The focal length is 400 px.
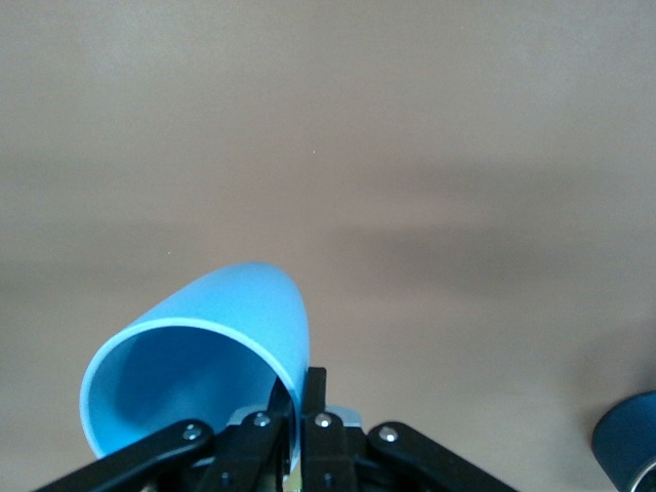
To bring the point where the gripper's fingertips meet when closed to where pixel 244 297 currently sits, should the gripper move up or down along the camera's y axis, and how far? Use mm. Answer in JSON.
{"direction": "up", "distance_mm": 40}

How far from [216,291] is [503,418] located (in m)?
0.54

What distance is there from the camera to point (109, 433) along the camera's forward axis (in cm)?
14.5

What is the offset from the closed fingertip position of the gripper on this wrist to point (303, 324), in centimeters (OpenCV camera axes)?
(-0.2, -2.1, 3.4)

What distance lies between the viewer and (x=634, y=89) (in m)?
0.39

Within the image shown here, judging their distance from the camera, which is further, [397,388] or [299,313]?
[397,388]

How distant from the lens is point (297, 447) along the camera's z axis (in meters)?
0.14

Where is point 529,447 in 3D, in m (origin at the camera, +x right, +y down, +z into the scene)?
(0.289, 0.290, 0.571)

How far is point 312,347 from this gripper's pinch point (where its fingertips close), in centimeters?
34.5

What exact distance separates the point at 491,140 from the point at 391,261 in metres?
0.17

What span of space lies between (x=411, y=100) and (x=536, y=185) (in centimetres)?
16.5

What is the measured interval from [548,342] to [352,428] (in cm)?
47.2

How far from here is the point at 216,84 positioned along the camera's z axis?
15.15 inches

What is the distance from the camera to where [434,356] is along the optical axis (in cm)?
50.8

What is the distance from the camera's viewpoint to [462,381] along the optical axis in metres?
0.52

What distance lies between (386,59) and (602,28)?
0.20m

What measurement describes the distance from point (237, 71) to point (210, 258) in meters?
0.20

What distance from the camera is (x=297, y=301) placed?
327 mm

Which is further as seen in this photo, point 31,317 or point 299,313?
point 31,317

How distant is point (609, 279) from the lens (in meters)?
0.47

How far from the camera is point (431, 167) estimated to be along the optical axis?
416 millimetres

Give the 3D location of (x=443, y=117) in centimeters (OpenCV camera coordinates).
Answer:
(11.3, -13.1, 39.7)

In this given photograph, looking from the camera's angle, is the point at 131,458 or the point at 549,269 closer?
the point at 131,458

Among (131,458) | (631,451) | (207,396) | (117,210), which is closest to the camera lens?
(131,458)

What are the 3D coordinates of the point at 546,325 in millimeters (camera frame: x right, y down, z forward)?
(270, 97, 491)

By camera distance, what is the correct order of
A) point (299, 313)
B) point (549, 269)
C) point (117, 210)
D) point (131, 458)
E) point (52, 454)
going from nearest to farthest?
point (131, 458) → point (299, 313) → point (117, 210) → point (549, 269) → point (52, 454)

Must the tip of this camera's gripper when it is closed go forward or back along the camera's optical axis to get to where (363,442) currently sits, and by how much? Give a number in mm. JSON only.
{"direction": "back", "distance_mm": 50}
